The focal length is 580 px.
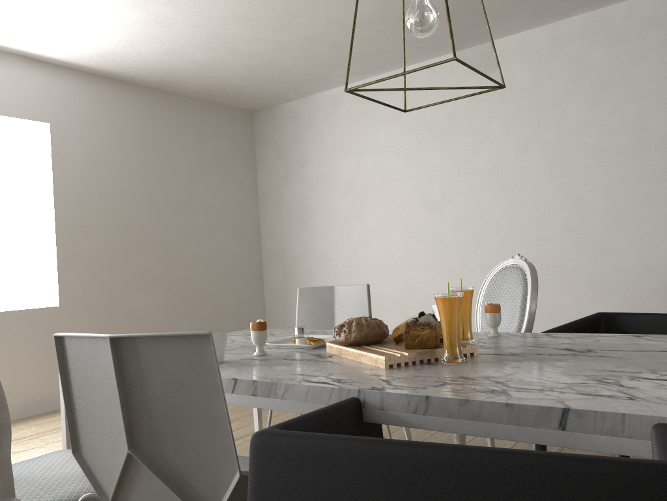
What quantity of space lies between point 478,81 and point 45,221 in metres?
3.25

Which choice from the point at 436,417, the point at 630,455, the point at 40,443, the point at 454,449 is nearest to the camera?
the point at 454,449

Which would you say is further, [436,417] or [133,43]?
[133,43]

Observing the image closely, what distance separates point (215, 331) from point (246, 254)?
0.80m

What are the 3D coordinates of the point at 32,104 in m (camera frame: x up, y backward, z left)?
(0.99, -3.90, 2.03)

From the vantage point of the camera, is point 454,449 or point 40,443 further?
point 40,443

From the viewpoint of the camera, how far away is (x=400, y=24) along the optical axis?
376cm

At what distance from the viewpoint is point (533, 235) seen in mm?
3999

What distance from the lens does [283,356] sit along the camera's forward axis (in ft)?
5.41

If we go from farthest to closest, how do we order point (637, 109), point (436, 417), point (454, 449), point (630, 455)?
point (637, 109)
point (436, 417)
point (630, 455)
point (454, 449)

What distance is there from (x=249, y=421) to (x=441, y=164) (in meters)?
2.38

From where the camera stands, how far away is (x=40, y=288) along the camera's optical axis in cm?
426

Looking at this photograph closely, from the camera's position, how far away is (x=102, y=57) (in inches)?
157

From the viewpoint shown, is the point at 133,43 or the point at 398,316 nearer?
the point at 133,43

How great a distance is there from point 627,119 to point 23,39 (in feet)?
12.5

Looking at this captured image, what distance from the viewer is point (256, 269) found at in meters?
5.49

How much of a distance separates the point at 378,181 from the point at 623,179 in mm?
1836

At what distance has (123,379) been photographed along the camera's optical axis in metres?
0.96

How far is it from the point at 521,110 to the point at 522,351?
9.78 feet

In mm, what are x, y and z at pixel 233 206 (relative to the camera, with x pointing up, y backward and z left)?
(404, -5308, 919)

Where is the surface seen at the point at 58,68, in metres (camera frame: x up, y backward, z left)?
(1.28, -4.06, 1.94)

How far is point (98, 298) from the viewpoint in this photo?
418cm

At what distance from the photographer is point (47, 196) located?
4.02 m
